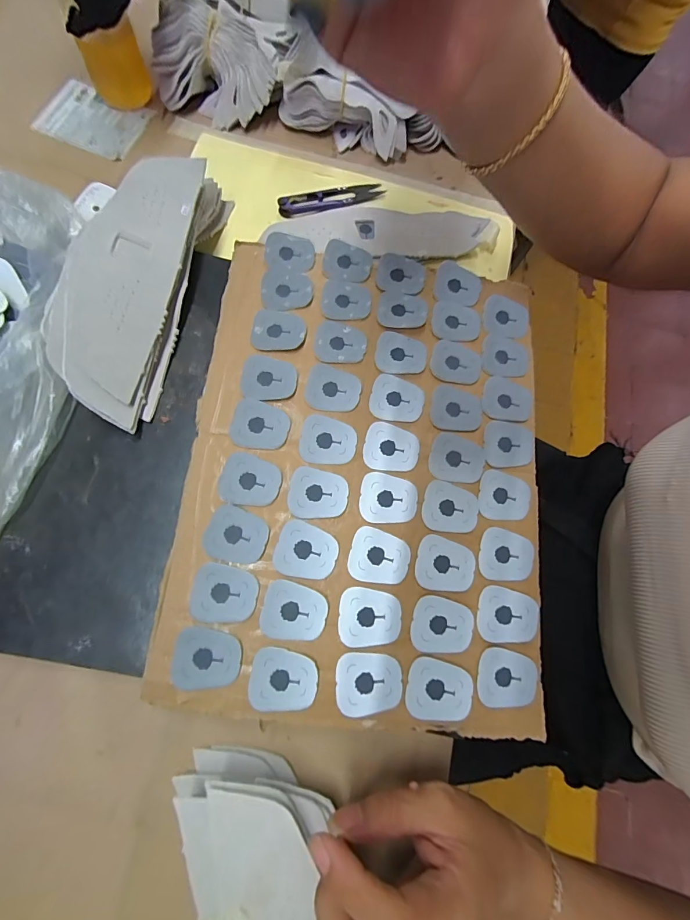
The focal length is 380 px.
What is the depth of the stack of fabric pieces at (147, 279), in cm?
26.7
